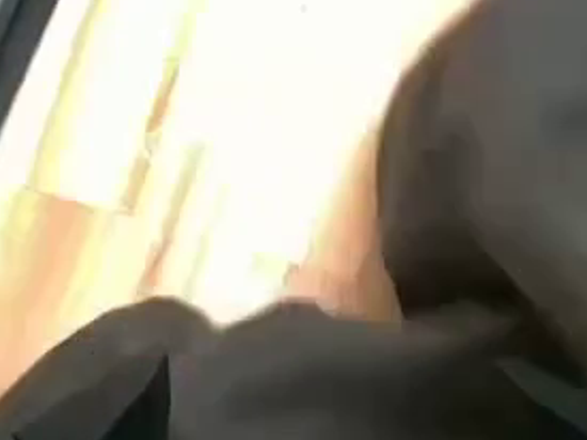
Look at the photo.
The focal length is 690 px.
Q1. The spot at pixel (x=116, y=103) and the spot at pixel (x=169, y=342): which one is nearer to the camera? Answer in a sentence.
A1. Measured from the camera, the closer of the spot at pixel (x=116, y=103) and the spot at pixel (x=169, y=342) is the spot at pixel (x=169, y=342).

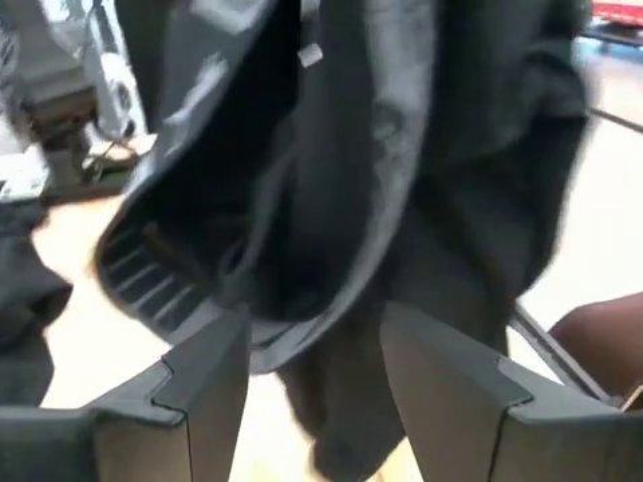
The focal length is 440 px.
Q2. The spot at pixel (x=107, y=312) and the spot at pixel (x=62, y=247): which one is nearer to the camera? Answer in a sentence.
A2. Measured from the camera, the closer of the spot at pixel (x=107, y=312) and the spot at pixel (x=62, y=247) is the spot at pixel (x=107, y=312).

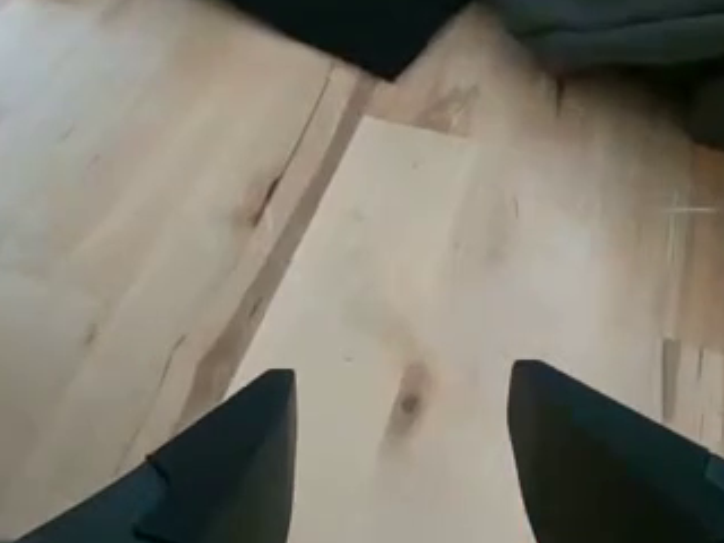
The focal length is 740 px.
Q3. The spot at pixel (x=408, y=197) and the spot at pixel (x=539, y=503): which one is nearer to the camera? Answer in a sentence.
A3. Measured from the camera, the closer of the spot at pixel (x=408, y=197) and the spot at pixel (x=539, y=503) is the spot at pixel (x=539, y=503).

